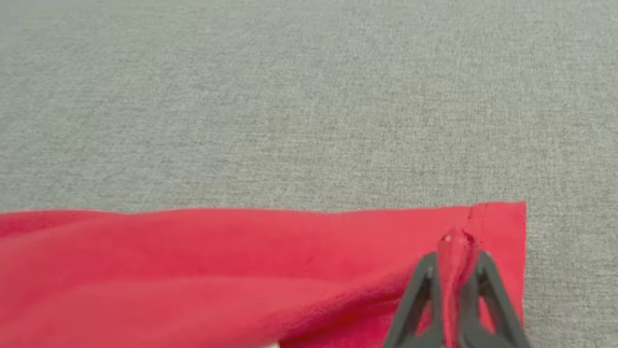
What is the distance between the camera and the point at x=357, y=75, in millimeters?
Estimated at 274 mm.
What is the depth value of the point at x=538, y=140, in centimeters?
About 21.9 cm.
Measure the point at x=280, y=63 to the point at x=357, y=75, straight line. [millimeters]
Estimated: 44 mm.
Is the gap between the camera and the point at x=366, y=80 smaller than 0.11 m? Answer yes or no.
No.
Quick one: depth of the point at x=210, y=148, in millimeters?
The point at x=210, y=148 sits about 249 mm away.
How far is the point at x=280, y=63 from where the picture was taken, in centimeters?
29.4 cm from the camera.
